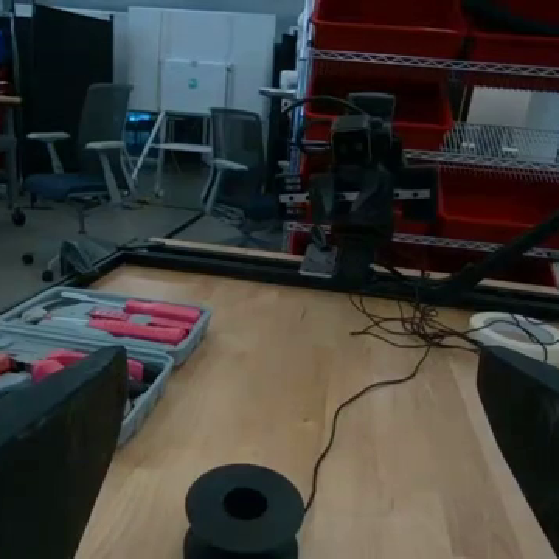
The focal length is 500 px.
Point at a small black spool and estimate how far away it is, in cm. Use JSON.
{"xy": [243, 499], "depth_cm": 31.0}
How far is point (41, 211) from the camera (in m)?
4.611
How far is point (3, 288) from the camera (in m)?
2.809
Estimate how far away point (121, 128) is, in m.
3.229
